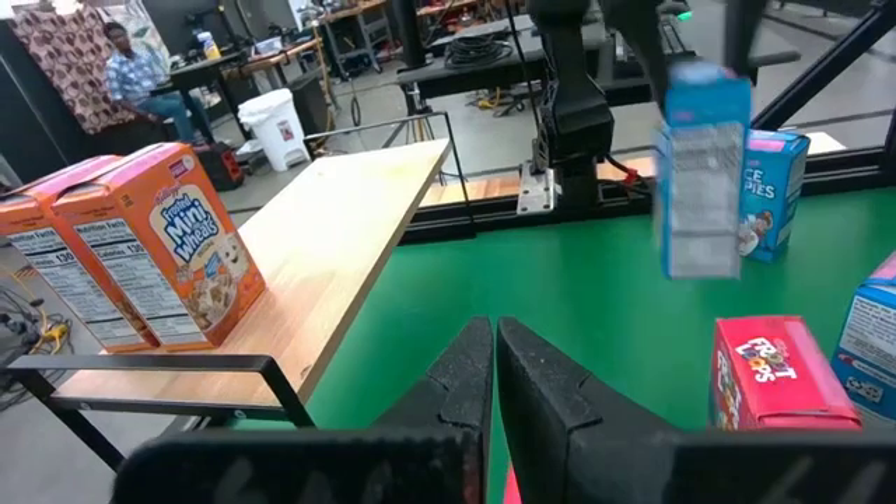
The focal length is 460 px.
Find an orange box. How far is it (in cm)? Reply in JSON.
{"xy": [144, 212], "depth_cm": 26.1}
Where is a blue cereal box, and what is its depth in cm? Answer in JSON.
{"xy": [776, 149], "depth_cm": 40.6}
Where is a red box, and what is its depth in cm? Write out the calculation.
Pixel: (776, 391)
Opposite edges: (713, 373), (832, 373)
Size in the image = 832 - 713 = 119 px
Real size ≈ 6.0 cm
Depth = focal length * real size / size in the image = 460 * 6.0 / 119 = 23.2 cm
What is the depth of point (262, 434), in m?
0.035
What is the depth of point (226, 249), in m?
0.322
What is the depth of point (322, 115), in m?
4.133
